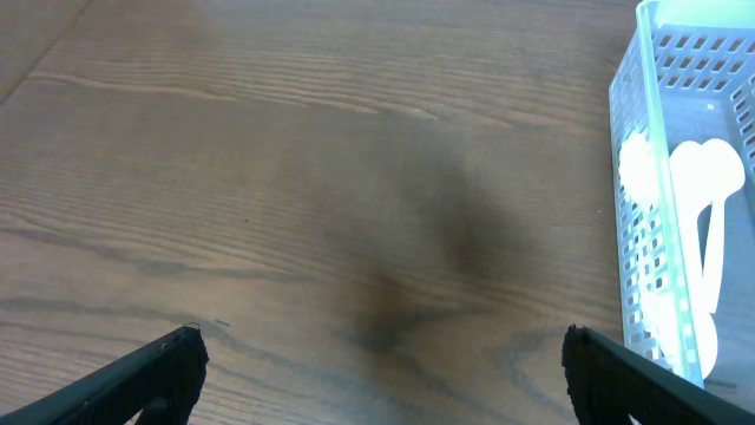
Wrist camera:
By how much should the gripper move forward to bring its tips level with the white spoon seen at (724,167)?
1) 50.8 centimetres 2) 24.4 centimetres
2
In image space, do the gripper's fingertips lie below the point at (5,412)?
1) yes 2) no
2
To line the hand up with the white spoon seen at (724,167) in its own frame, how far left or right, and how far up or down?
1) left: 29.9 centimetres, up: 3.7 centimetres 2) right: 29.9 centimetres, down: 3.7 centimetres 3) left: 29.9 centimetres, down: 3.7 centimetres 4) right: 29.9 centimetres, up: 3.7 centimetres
2
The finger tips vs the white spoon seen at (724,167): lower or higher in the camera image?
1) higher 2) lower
2
